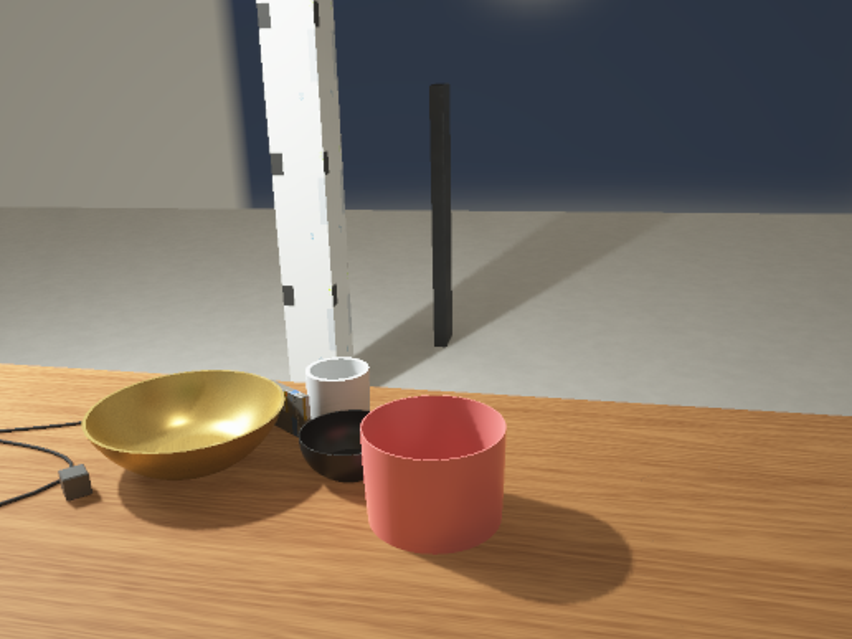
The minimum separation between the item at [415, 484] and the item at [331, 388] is 10.6 centimetres.
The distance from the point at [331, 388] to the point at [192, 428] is 14.9 centimetres.
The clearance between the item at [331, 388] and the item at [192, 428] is 2.7 centimetres.
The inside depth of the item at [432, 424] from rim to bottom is 7.7 centimetres.
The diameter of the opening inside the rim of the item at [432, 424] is 10.9 centimetres.
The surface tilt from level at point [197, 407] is 47°.
